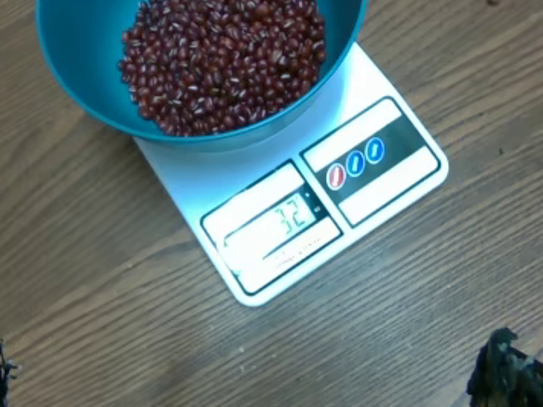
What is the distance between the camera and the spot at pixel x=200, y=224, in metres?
0.298 m.
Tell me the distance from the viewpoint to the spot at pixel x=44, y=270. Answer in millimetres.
316 mm.
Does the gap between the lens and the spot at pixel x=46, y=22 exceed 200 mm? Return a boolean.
True
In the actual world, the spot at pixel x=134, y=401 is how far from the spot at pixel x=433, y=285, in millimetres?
191 mm.
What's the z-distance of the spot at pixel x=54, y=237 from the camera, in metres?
0.322 m.
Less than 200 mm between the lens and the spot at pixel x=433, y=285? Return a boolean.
False
